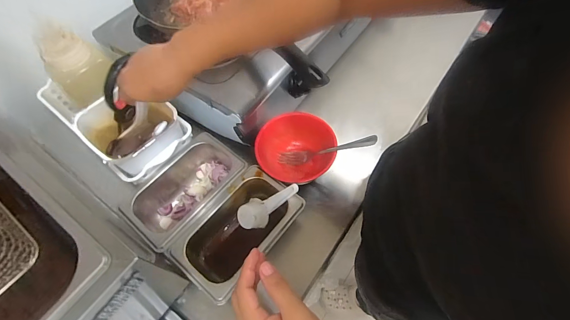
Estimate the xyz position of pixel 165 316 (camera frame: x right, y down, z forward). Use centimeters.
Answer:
(-15.7, 20.7, 42.2)

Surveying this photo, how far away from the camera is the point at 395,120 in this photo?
1.917 feet

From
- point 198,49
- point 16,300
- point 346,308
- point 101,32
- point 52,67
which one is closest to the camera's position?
point 198,49

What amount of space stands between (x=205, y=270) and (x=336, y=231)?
431 mm

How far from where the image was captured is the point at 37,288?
1.308ft

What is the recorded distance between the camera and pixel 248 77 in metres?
0.476

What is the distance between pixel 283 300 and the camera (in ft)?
0.938

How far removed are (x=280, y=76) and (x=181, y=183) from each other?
243 mm

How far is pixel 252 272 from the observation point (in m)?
0.306

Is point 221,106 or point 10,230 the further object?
point 221,106

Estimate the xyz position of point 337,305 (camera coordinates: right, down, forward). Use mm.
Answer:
(186, 506, 1078)

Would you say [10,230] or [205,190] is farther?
[205,190]

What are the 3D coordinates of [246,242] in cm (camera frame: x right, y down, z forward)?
(-6.4, 14.1, 53.2)

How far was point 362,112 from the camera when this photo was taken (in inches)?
23.48

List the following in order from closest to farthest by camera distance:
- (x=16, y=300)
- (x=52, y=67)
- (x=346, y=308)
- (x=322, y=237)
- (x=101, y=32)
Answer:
(x=16, y=300), (x=52, y=67), (x=101, y=32), (x=322, y=237), (x=346, y=308)

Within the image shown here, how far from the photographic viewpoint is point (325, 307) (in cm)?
107.5

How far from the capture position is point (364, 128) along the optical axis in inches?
23.61

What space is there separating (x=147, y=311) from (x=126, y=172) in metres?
0.197

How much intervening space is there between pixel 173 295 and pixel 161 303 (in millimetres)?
22

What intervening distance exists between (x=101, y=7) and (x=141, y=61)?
123.0 centimetres

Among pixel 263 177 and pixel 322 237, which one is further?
pixel 322 237

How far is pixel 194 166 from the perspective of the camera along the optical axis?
52.9cm

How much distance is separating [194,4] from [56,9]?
94.0 centimetres
